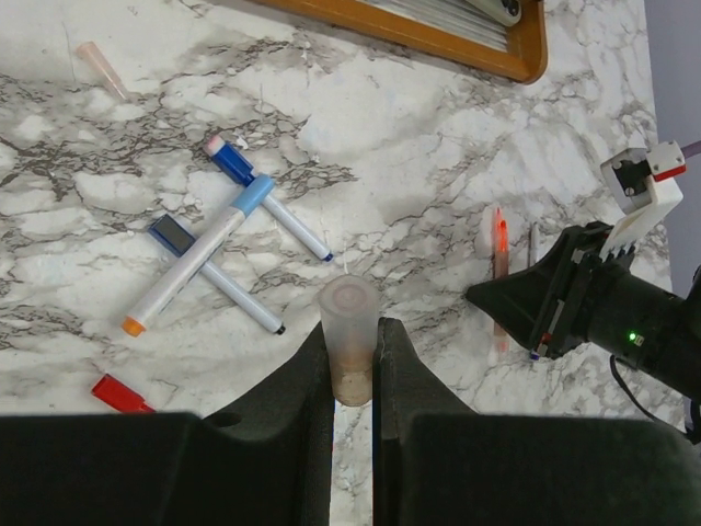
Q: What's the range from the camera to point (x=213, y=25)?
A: 312 millimetres
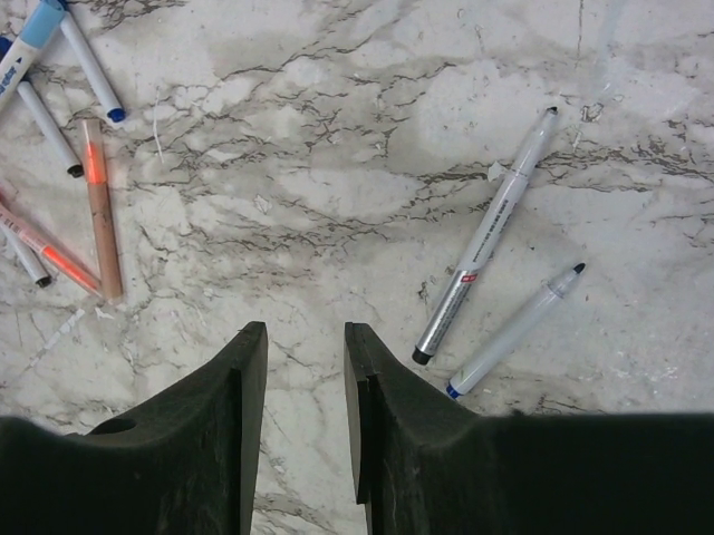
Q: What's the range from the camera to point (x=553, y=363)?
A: 227 millimetres
